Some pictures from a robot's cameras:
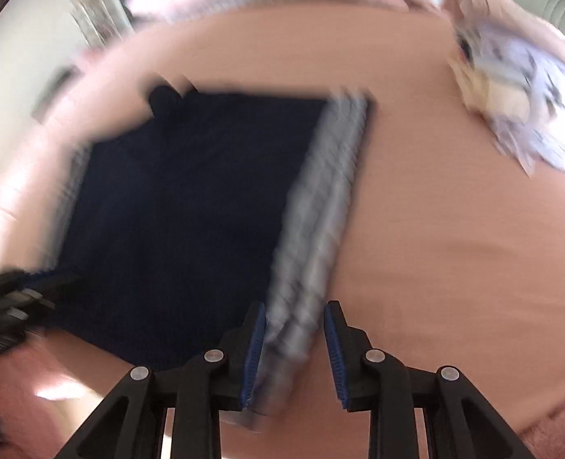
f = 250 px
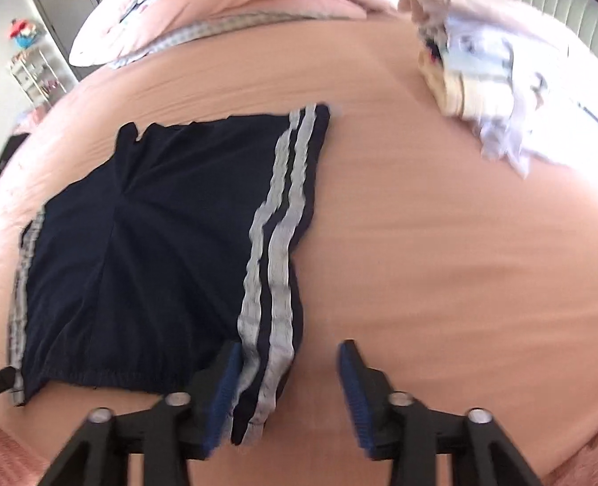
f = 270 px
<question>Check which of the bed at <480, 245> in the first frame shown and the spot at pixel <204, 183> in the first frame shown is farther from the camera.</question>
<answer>spot at pixel <204, 183> in the first frame shown</answer>
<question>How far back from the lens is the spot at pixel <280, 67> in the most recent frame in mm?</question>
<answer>317</answer>
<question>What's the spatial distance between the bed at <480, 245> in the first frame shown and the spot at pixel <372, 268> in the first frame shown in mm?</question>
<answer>85</answer>
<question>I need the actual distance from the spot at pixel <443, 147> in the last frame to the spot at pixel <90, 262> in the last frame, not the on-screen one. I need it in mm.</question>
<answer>302</answer>
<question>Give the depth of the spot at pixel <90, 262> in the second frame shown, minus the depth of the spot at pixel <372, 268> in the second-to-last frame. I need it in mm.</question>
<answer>39</answer>
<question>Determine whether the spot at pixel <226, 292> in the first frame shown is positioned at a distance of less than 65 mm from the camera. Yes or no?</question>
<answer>no</answer>
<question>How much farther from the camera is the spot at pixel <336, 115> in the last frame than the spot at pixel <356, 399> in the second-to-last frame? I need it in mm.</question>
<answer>170</answer>
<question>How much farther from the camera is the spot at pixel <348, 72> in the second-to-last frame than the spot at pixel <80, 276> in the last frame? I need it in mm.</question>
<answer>67</answer>
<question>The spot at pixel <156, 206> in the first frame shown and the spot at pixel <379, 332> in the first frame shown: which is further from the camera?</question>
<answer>spot at pixel <156, 206> in the first frame shown</answer>
